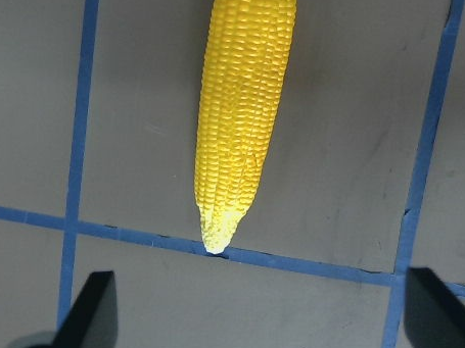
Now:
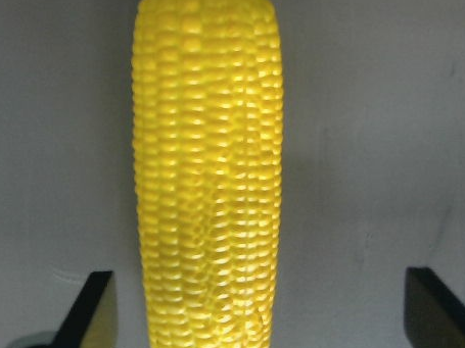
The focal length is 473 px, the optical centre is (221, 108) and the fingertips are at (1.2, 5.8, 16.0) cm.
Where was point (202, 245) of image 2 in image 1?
[231, 112]
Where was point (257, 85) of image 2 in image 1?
[275, 34]
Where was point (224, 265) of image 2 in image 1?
[240, 125]
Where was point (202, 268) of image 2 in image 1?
[229, 125]
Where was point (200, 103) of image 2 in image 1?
[243, 39]
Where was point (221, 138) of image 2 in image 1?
[250, 58]
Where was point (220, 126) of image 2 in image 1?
[251, 52]
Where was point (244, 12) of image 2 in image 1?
out of view
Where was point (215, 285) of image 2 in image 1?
[234, 134]
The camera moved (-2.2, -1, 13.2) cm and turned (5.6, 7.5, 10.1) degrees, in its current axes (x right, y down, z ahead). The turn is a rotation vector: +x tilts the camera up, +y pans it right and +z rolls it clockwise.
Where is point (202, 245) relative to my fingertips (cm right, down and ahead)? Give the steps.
In image 1: (231, 112)
Lens distortion: small
With the camera's turn undone = (231, 112) rotated by (-5.6, -7.5, -10.1) degrees = (174, 162)
Shift in y = 162 - 245 = -83 px
Pixels from centre = 162 - 108 = 54 px
Depth = (focal length * move down - pixels from centre * move ahead) / shift = (473 * (-1) - 54 * 13.2) / (-83) = (-473 - 712.8) / (-83) = -1185.8 / (-83) = 14.3 cm
Right of the camera = (x - centre x) * depth / focal length = (202 - 221) * 14.3 / 473 = -0.6 cm
Down from the camera = (y - centre y) * depth / focal length = (245 - 108) * 14.3 / 473 = 4.1 cm
Offset = (right, down, depth) - fingertips = (-0.6, 4.1, 14.3) - (1.2, 5.8, 16.0) = (-1.8, -1.7, -1.7) cm
If I closed now, would that point be between the fingertips? no
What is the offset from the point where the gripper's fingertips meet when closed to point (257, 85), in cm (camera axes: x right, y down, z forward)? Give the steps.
In image 1: (275, 34)
Lens distortion: small
With the camera's turn undone = (275, 34) rotated by (-5.6, -7.5, -10.1) degrees = (203, 78)
Shift in x = 203 - 257 = -54 px
Pixels from centre = 203 - 221 = -18 px
Depth = (focal length * move right - pixels from centre * move ahead) / shift = (473 * (-2.2) - (-18) * 13.2) / (-54) = (-1040.6 - (-237.6)) / (-54) = -803 / (-54) = 14.9 cm
Right of the camera = (x - centre x) * depth / focal length = (257 - 221) * 14.9 / 473 = 1.1 cm
Down from the camera = (y - centre y) * depth / focal length = (85 - 108) * 14.9 / 473 = -0.7 cm
Offset = (right, down, depth) - fingertips = (1.1, -0.7, 14.9) - (1.2, 5.8, 16.0) = (-0.1, -6.5, -1.1) cm
If I closed now, would that point be between the fingertips? no
